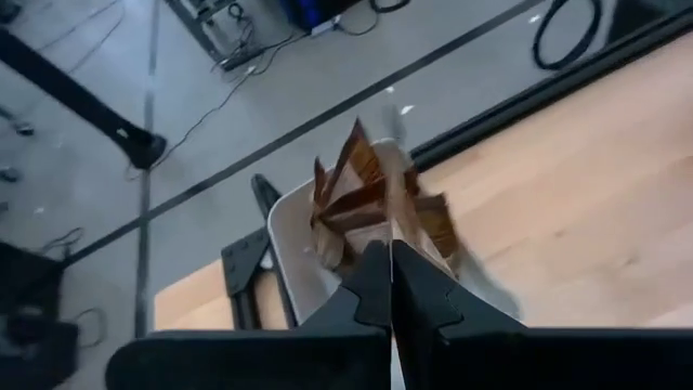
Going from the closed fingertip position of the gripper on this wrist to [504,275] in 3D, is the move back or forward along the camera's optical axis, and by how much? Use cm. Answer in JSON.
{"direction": "forward", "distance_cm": 19.0}

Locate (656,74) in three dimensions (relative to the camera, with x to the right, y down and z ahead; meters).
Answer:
(0.303, -0.123, 0.343)

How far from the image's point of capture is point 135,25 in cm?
336.4

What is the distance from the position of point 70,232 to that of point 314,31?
1.893 metres

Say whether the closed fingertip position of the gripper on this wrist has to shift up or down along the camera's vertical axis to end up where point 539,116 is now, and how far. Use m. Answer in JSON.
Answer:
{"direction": "up", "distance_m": 0.105}

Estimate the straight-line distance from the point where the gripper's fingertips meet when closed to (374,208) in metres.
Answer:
0.134

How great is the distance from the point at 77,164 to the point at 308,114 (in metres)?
1.807

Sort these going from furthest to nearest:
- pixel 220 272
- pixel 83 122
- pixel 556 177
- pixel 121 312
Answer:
pixel 83 122 > pixel 121 312 > pixel 220 272 > pixel 556 177

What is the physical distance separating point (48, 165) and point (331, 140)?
2.330 metres

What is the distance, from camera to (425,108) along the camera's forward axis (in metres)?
1.552

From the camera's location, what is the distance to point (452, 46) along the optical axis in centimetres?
169.1

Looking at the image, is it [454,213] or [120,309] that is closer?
[454,213]

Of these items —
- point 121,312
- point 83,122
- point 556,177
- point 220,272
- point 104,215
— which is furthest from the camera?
point 83,122

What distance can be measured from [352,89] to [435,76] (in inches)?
16.46

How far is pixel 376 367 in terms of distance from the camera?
0.036 metres

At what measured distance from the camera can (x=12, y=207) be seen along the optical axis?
2.456m

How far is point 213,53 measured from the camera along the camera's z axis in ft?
7.799

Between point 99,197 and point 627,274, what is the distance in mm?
2545

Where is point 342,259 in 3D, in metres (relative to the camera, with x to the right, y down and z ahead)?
(-0.005, 0.046, 0.265)

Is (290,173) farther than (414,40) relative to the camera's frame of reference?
No

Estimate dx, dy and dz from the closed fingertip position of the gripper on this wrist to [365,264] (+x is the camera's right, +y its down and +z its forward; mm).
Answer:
(-6, -3, -25)

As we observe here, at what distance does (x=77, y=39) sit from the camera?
3.666m

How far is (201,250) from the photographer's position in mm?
1596

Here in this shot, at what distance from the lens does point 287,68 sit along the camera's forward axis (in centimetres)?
209.3

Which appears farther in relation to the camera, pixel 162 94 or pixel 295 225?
pixel 162 94

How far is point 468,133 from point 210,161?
178.0 cm

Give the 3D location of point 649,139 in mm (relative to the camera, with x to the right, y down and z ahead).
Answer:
(272, -54, 314)
